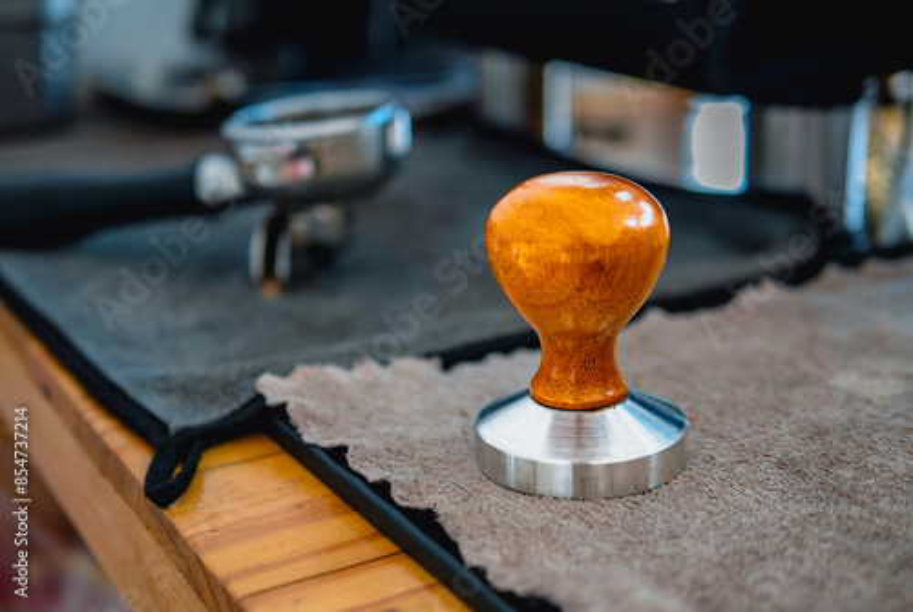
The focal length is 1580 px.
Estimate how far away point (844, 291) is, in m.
0.61
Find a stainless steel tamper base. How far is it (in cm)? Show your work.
Pixel: (581, 446)
Endpoints: (477, 446), (683, 446)
Size in pixels = 683 - 477 = 206 px
Physical size ≈ 5.8 cm
Depth = focal length * physical size / size in pixels = 1580 * 5.8 / 206 = 44.5 cm
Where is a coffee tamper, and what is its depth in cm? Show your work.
Pixel: (579, 326)
Endpoints: (576, 172), (583, 497)
Size in pixels = sqrt((583 - 576)^2 + (497 - 172)^2) = 325 px
Physical size ≈ 9.0 cm
Depth = focal length * physical size / size in pixels = 1580 * 9.0 / 325 = 43.8 cm
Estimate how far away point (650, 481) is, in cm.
44.3
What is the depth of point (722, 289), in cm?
60.6
